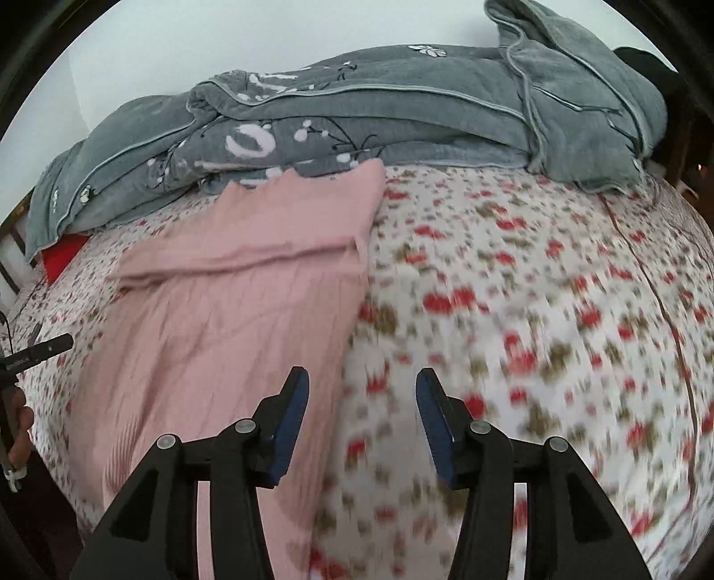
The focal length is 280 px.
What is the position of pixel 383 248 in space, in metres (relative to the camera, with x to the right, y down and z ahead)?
(0.019, -0.054, 0.259)

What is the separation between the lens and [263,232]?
0.909ft

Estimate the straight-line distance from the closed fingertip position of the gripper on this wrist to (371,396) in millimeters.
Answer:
33

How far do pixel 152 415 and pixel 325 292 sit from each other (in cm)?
18.0

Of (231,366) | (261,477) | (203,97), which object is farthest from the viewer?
(203,97)

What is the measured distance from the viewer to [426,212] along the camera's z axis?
0.30 meters

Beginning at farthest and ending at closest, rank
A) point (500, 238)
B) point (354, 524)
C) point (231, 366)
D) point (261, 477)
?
1. point (500, 238)
2. point (231, 366)
3. point (354, 524)
4. point (261, 477)

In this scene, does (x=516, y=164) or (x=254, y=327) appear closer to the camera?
(x=254, y=327)

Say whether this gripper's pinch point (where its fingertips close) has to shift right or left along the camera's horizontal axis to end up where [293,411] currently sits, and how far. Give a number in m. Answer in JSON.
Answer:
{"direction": "left", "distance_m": 0.026}

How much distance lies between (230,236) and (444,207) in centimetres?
25.1

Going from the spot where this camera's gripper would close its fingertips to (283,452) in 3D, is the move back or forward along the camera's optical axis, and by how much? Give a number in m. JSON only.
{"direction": "back", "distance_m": 0.054}

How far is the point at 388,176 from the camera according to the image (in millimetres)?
372

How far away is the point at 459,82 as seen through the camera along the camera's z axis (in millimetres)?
288

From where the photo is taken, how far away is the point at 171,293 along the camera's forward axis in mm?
254

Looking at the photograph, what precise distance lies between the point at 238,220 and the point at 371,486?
0.33m

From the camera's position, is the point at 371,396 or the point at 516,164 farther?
the point at 516,164

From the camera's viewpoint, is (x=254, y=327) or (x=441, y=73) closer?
(x=254, y=327)

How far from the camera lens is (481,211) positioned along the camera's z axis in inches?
11.31

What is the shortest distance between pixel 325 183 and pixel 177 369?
31.6cm

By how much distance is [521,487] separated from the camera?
0.336 ft

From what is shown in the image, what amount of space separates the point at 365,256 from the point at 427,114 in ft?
0.85

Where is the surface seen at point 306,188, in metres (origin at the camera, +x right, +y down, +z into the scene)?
(-0.081, -0.169, 0.370)

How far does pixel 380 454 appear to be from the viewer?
0.421 feet

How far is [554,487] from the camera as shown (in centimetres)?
4.6

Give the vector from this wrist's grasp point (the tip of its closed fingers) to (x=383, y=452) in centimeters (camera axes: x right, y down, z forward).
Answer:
(0.9, 4.1, 0.0)

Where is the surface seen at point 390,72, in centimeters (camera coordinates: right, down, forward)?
(4.3, -36.7, 31.7)

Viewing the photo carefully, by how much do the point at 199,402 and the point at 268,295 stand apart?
109 millimetres
